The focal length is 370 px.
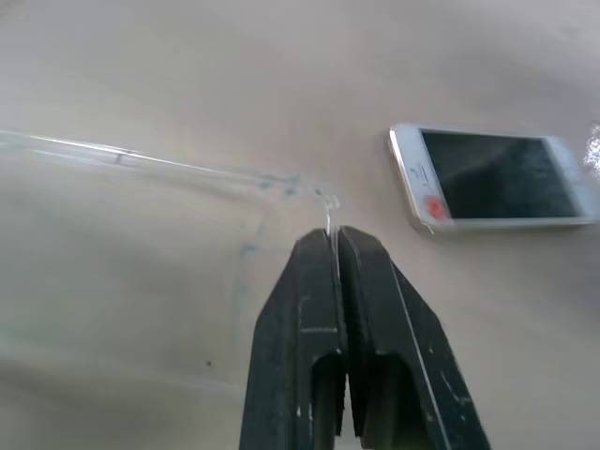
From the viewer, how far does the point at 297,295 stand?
6.7cm

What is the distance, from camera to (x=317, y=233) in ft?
0.28

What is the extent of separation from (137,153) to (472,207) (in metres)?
0.14

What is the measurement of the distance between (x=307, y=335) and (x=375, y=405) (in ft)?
0.06

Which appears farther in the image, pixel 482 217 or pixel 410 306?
pixel 482 217

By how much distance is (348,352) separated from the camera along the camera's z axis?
0.06 m

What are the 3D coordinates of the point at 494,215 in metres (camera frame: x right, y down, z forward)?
(0.092, -0.005, 0.174)

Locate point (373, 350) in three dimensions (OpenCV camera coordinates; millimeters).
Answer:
(11, 19, 58)

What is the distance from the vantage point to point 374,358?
0.188ft

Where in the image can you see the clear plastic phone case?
(271, 183)

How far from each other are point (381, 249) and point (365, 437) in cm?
3.6

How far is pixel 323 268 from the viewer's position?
0.240 ft

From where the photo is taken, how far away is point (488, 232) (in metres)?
0.17

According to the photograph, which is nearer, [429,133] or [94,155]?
[94,155]

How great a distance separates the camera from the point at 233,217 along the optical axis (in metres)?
0.13

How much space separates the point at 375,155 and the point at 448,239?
0.163 ft

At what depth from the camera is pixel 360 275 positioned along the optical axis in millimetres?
70

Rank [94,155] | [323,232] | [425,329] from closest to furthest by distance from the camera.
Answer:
1. [425,329]
2. [323,232]
3. [94,155]
